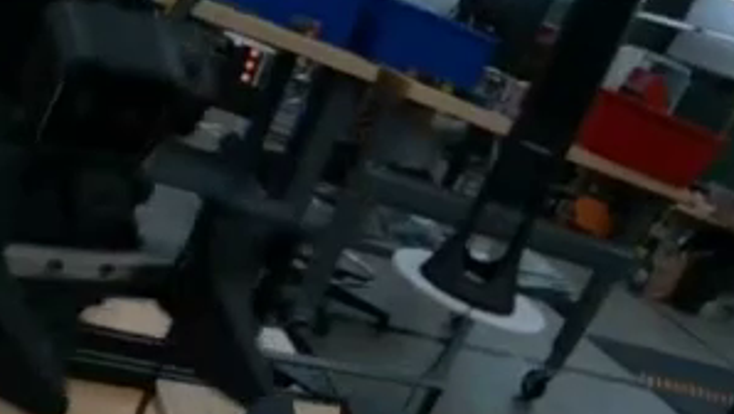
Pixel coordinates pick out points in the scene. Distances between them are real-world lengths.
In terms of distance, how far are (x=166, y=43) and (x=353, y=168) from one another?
2425mm

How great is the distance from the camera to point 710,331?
5.59 meters

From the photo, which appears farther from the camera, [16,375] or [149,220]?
[149,220]

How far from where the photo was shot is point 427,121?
2864 mm

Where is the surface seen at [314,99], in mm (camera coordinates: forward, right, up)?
(2814, -191, 364)

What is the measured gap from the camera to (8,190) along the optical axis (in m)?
0.27

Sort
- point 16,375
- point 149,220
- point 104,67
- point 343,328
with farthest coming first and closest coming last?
point 343,328 > point 149,220 > point 104,67 > point 16,375

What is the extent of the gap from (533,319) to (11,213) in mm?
1859

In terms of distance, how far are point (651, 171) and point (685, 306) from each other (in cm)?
326.6

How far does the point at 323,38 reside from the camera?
269.2 cm

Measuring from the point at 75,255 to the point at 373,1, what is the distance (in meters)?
2.52

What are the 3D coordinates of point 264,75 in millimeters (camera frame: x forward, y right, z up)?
(3142, -402, 506)

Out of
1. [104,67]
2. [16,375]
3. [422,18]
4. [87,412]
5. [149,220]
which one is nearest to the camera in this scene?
[16,375]

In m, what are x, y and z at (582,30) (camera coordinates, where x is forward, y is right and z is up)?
(1.808, 0.439, 0.362)

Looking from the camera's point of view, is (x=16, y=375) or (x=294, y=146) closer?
(x=16, y=375)

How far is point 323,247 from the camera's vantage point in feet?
9.11

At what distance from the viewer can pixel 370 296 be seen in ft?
11.08

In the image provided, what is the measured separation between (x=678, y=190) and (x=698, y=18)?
3.55 m

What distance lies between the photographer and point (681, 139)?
2901mm

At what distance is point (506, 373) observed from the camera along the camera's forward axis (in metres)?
3.48

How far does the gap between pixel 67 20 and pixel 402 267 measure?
68.24 inches

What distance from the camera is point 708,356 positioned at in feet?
16.66

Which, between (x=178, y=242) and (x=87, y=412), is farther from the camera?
(x=87, y=412)
